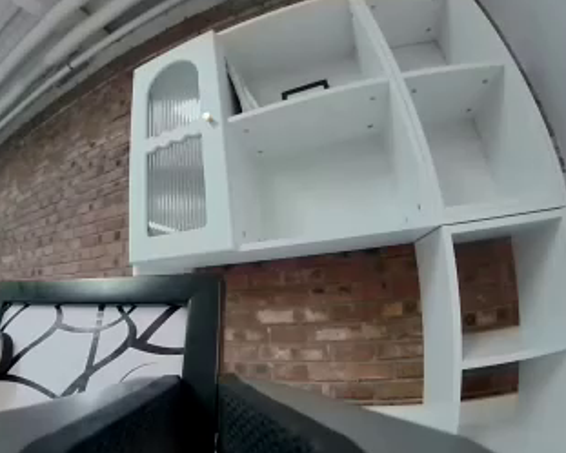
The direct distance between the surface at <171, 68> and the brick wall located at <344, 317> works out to 90.5 cm.
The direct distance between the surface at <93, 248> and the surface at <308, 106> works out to 108.6 cm.
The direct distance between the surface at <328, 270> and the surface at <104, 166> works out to 112.1 cm.
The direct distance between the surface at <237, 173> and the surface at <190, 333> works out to 59.1 cm.
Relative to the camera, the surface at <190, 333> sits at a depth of 10.7 cm.
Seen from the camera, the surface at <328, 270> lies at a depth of 84.6 cm.
